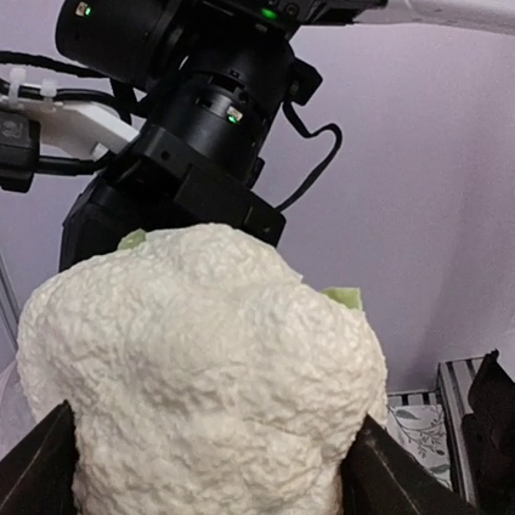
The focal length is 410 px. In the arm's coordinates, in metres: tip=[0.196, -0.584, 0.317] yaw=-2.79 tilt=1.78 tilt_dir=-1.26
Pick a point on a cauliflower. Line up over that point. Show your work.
Cauliflower: pixel (198, 345)
Spot straight below the gripper: (207, 427)
Error right in the image ≈ 0.005 m (measured parallel to the ground, though from here the point appears left of the landing spot)
Error up in the image ≈ -0.013 m (measured parallel to the ground, though from here the point appears above the landing spot)
Image right, in the arm's axes = (cos(yaw), sin(yaw)) = (cos(-2.79), sin(-2.79)) = (-0.939, -0.344)
Image up, in the arm's axes = (-sin(yaw), cos(yaw)) = (0.344, -0.939)
Move = error right × image right + error up × image up = 0.005 × (-0.939, -0.344) + (-0.013) × (0.344, -0.939) = (-0.009, 0.010) m
Target = tip + move = (0.196, -0.584) + (-0.009, 0.010) = (0.187, -0.574) m
Distance to move = √((-0.009)² + 0.010²) = 0.013 m
Lined up before the move (within 0.02 m)? 0.013 < 0.02, so yes
